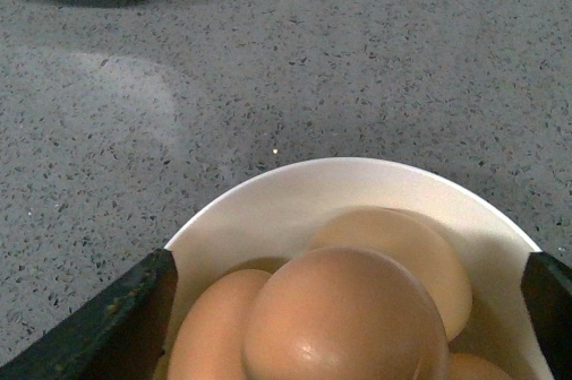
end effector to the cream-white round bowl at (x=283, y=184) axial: 4.1 centimeters.
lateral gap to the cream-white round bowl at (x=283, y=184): Left 1.5 centimeters.
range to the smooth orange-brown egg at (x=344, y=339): 7.6 centimeters.
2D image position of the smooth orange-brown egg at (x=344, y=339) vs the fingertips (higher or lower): Lower.
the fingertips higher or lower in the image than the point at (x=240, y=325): Higher.
